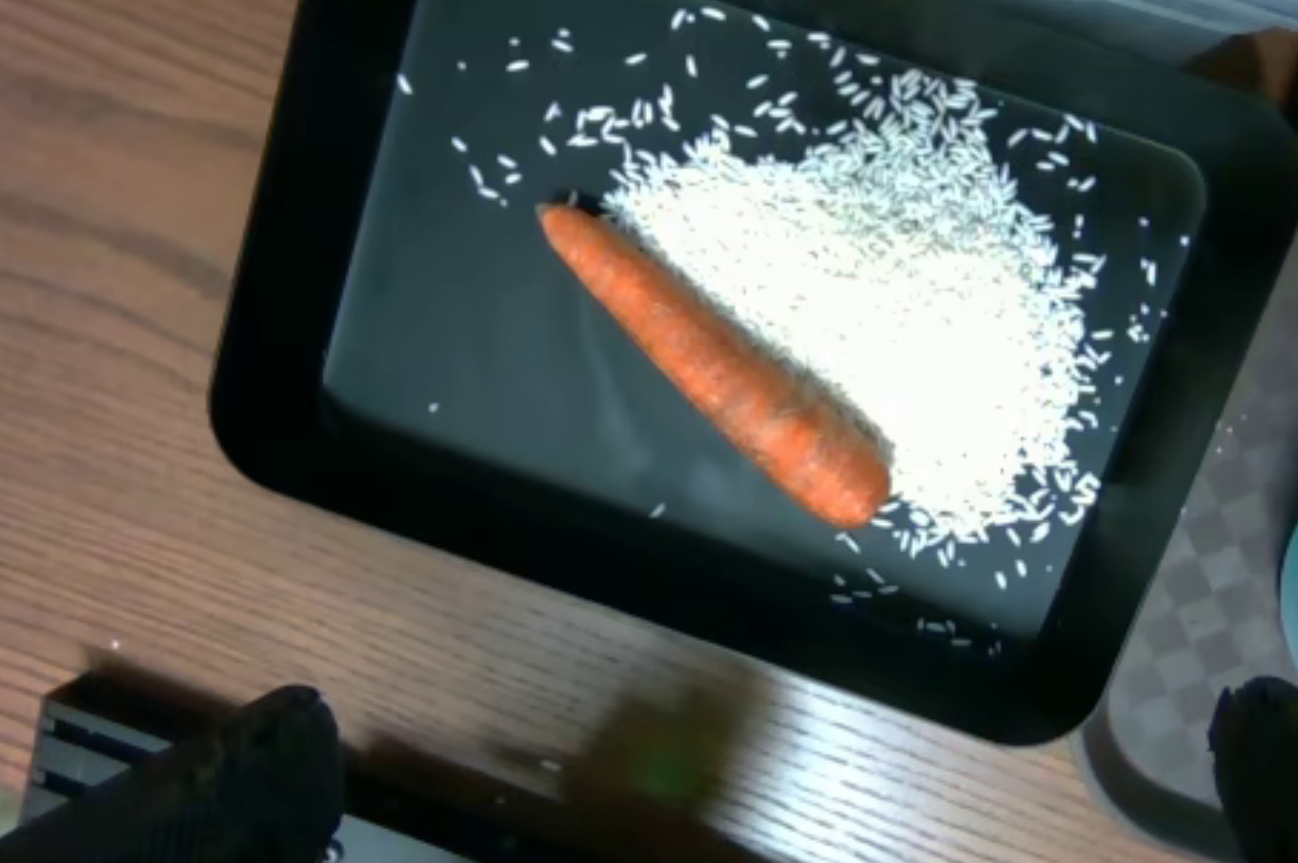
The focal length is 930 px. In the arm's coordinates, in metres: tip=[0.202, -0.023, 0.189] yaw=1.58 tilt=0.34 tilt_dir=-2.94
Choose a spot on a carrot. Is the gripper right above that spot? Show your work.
Carrot: pixel (784, 427)
Going straight down, the gripper lands at: (808, 452)
Gap right in the picture ≈ -0.007 m
Gap up in the picture ≈ 0.008 m
Picture right, in the arm's axes = (cos(yaw), sin(yaw)) = (cos(1.58), sin(1.58)) = (-0.009, 1.000)
Picture up, in the arm's axes = (-sin(yaw), cos(yaw)) = (-1.000, -0.009)
Move = gap right * picture right + gap up * picture up = -0.007 * (-0.009, 1.000) + 0.008 * (-1.000, -0.009) = (-0.008, -0.007) m
New position = tip + move = (0.202, -0.023) + (-0.008, -0.007) = (0.194, -0.030) m
Distance to move = sqrt((-0.008)^2 + (-0.007)^2) = 0.011 m
Lined up (within 0.02 m)? 0.011 < 0.02, so yes
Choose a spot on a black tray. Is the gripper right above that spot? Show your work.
Black tray: pixel (467, 475)
Going straight down, the gripper lands at: (808, 452)
Gap right in the picture ≈ -0.112 m
Gap up in the picture ≈ -0.014 m
Picture right, in the arm's axes = (cos(yaw), sin(yaw)) = (cos(1.58), sin(1.58)) = (-0.009, 1.000)
Picture up, in the arm's axes = (-sin(yaw), cos(yaw)) = (-1.000, -0.009)
Move = gap right * picture right + gap up * picture up = -0.112 * (-0.009, 1.000) + (-0.014) * (-1.000, -0.009) = (0.015, -0.112) m
New position = tip + move = (0.202, -0.023) + (0.015, -0.112) = (0.217, -0.135) m
Distance to move = sqrt(0.015^2 + (-0.112)^2) = 0.113 m
Lined up (within 0.02 m)? 0.113 >= 0.02, so no
